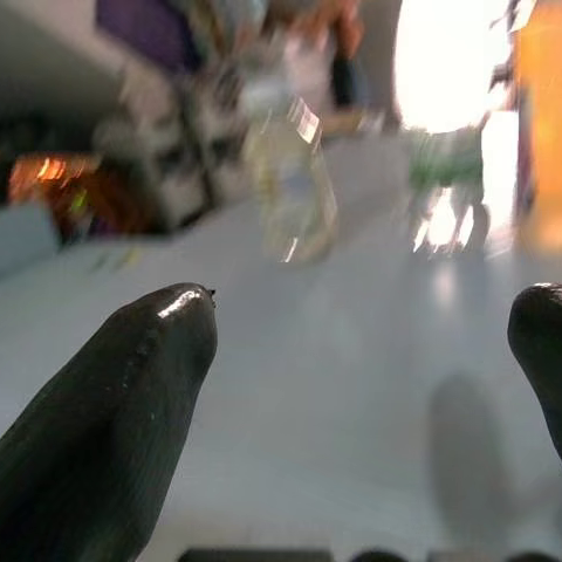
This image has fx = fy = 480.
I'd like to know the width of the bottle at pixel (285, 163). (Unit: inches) 2.2 in
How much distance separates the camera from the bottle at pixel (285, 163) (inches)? 13.7 in
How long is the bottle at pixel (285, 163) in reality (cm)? 11.9 cm
